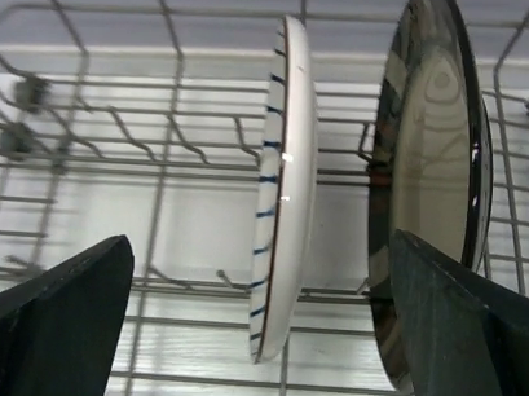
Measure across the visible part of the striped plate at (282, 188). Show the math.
Physical span ≈ 16.7 cm
Edge pixels: (272, 357), (300, 21)
Span in pixels = sqrt((300 - 272)^2 + (357 - 21)^2) = 337 px
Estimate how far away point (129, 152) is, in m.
0.45
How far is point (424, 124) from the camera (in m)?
0.32
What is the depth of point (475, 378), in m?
0.09
